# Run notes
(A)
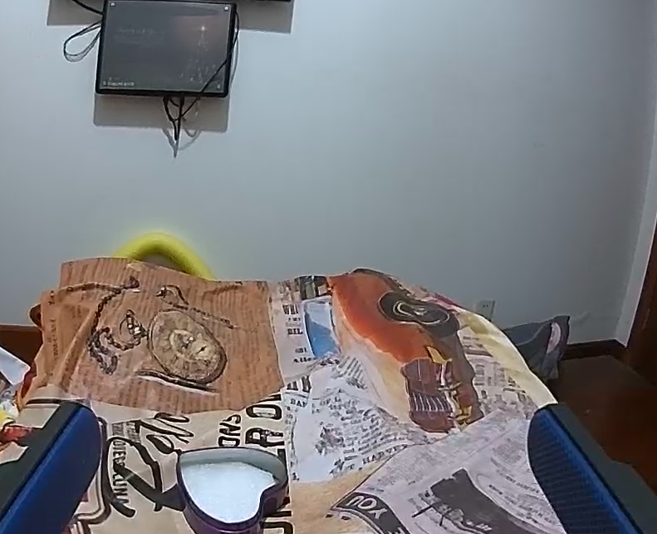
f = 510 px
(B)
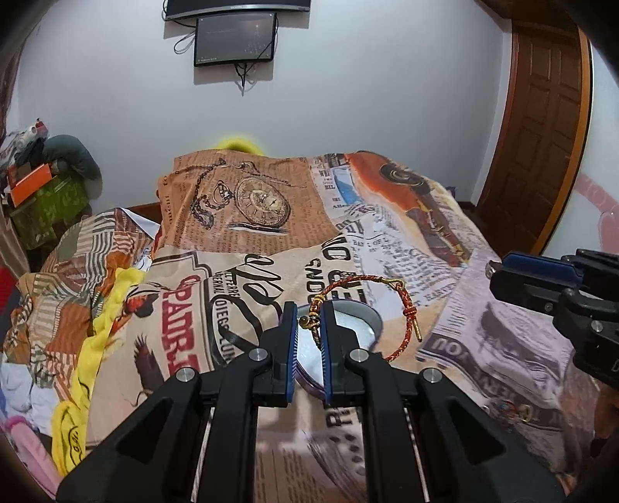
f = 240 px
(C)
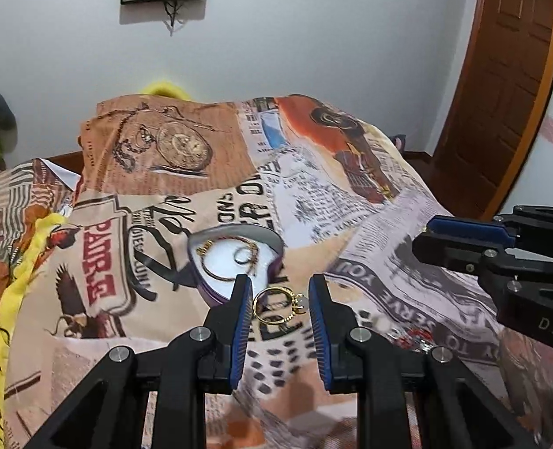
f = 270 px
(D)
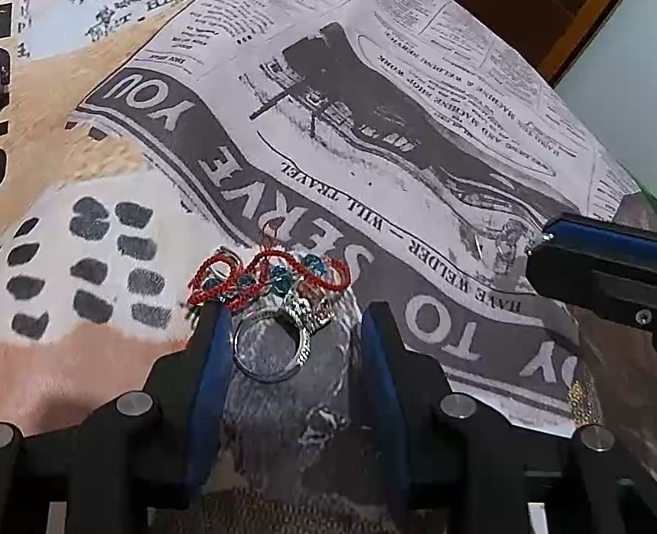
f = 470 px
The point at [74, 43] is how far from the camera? 19 centimeters
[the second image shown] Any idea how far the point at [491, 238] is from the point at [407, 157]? 108 centimeters
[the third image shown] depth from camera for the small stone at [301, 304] 26 centimeters
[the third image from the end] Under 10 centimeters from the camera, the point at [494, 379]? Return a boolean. False
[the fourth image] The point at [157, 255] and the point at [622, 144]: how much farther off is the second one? 89 centimeters
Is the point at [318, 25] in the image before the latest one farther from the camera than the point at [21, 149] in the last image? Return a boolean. True
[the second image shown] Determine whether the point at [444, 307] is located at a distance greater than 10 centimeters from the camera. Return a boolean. True
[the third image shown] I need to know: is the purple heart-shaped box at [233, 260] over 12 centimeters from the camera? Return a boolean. True
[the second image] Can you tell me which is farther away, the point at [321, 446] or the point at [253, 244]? The point at [253, 244]
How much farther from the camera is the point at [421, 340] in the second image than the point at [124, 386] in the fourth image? 11 centimeters
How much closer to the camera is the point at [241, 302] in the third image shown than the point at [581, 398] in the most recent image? 2 centimeters
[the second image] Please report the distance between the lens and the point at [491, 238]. 165 centimeters
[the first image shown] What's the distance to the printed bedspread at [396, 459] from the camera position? 46 centimeters
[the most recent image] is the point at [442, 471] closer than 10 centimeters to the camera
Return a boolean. True
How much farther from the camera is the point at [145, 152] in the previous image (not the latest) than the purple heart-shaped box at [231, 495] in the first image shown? 6 centimeters
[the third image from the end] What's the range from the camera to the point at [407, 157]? 149 centimeters
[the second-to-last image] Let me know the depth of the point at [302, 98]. 77 centimeters
